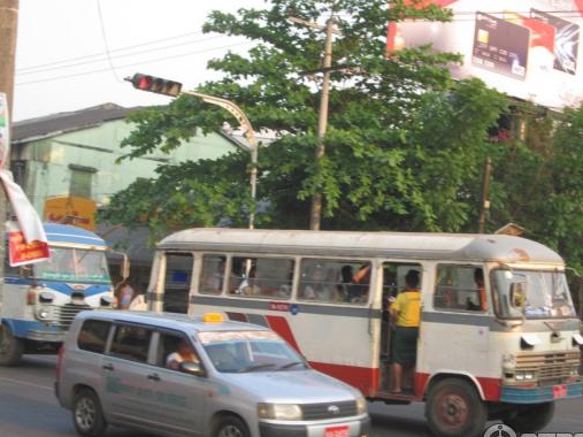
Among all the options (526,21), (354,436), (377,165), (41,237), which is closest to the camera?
(41,237)

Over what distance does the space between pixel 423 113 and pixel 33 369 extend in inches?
418

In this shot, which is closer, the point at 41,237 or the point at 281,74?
the point at 41,237

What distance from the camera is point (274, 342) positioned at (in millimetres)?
10601

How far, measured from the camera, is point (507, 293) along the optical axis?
1182cm

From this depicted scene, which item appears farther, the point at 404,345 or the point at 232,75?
the point at 232,75

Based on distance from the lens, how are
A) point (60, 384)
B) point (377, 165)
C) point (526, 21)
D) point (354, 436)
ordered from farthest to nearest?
point (526, 21), point (377, 165), point (60, 384), point (354, 436)

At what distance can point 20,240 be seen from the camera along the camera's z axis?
6.69 m

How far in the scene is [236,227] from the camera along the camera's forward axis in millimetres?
22454

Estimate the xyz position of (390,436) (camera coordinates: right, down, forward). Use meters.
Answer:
(1.33, 2.92, 12.34)

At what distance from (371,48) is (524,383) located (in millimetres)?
13716

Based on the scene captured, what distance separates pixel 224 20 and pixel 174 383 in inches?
595

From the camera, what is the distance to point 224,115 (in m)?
21.9

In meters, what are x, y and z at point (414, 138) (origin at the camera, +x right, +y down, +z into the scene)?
(2.93, -1.91, 21.87)

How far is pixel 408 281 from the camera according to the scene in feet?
41.8

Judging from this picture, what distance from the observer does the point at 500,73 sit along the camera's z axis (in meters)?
31.9

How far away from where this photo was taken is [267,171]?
23869 mm

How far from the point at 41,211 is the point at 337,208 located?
19.4 meters

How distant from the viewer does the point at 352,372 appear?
12945 mm

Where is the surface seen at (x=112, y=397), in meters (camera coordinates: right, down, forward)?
(-2.07, 2.07, 10.69)

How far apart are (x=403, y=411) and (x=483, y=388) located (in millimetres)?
3948

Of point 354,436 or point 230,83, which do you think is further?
point 230,83

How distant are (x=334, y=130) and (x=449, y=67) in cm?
958
